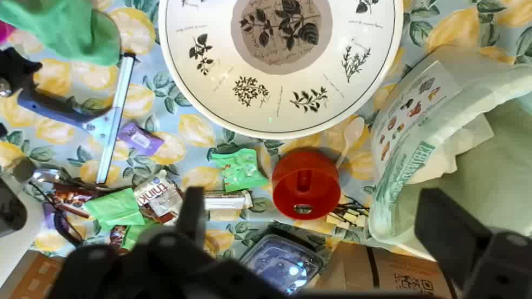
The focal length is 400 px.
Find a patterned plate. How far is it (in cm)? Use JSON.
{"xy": [215, 85], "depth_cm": 64.7}
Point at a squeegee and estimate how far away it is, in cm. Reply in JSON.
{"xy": [116, 117], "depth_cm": 73.0}
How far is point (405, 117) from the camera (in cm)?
55.4
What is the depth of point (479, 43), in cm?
59.7
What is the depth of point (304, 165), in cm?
69.1
